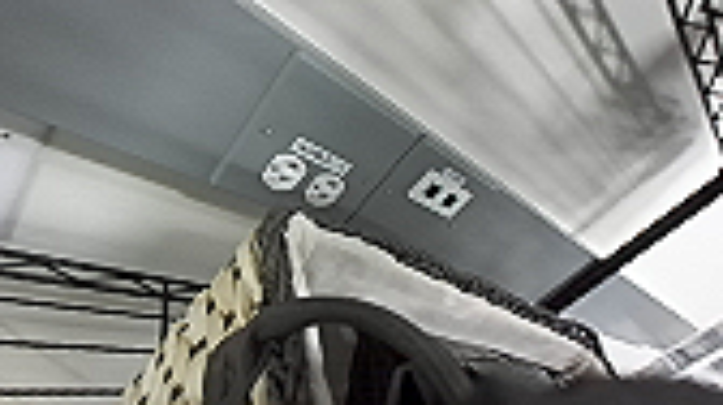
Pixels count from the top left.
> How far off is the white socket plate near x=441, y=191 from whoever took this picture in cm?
37.7 cm
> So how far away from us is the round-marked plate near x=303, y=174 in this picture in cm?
31.3 cm
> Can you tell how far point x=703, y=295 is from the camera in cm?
99.8 cm
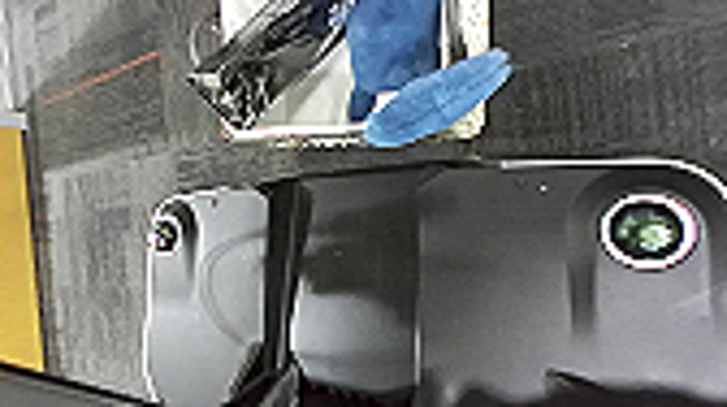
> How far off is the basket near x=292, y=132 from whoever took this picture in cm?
55.5 cm
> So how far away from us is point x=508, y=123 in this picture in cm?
57.3 cm
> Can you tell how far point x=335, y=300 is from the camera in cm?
43.9 cm
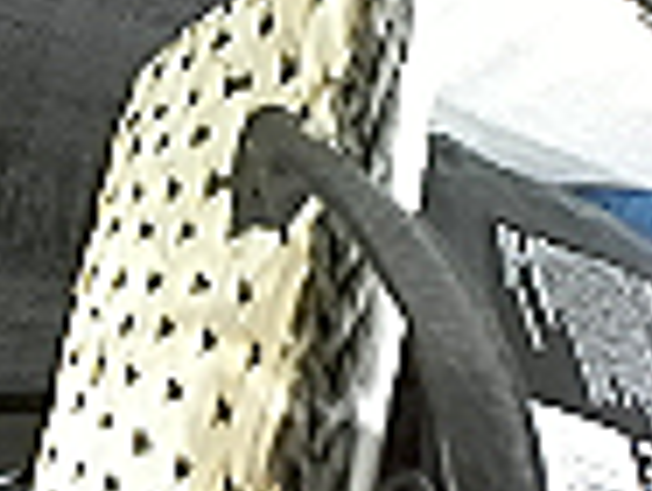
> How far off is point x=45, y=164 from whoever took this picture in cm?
25.1 cm
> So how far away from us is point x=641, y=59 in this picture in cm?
20.8 cm
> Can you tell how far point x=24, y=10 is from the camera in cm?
24.6 cm
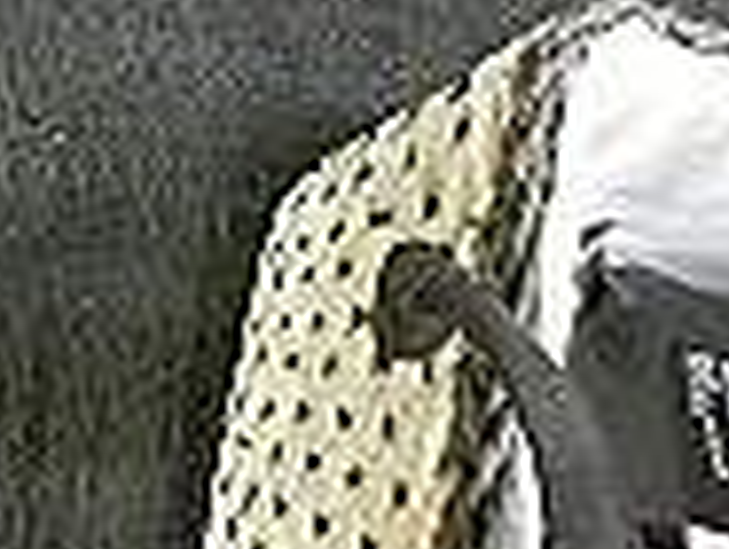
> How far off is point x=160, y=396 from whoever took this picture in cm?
27.6 cm
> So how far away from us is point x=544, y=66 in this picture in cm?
16.4 cm
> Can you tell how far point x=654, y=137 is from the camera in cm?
21.0 cm
